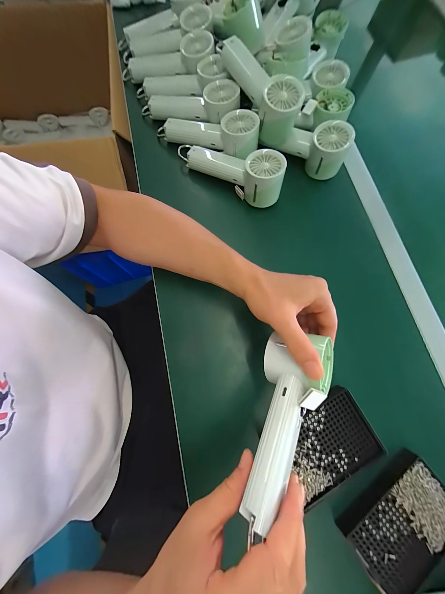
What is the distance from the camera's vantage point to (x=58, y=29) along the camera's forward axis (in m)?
0.62

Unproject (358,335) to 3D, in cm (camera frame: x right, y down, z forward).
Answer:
(35.2, 10.0, 52.8)

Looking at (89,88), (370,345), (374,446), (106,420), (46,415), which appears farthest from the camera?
(89,88)

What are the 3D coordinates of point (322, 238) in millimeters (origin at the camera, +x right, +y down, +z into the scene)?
(252, -148, 516)

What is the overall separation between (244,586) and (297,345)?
16.1cm

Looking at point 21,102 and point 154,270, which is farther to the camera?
point 21,102

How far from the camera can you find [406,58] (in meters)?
0.71

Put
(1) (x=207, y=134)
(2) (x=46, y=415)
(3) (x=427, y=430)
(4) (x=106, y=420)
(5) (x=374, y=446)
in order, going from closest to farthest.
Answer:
(2) (x=46, y=415), (5) (x=374, y=446), (4) (x=106, y=420), (1) (x=207, y=134), (3) (x=427, y=430)

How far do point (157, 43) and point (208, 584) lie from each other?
76.4 centimetres

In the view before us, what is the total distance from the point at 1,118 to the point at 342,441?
4.439ft

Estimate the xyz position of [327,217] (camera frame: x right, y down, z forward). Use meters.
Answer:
(0.244, -0.185, 0.473)

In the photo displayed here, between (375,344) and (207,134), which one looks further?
(375,344)

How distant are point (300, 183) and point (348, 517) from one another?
0.53 metres

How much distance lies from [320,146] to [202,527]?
1.621 ft

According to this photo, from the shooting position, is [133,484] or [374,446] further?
[133,484]

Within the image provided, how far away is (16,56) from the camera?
68.6cm

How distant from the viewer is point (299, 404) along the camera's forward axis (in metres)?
0.19

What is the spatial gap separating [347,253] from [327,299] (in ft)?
1.21

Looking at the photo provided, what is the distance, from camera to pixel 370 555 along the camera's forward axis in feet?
0.79

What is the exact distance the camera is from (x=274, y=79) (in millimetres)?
303

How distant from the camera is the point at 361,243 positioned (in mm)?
485

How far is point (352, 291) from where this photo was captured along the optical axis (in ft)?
1.74

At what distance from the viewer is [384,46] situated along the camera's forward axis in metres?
0.73
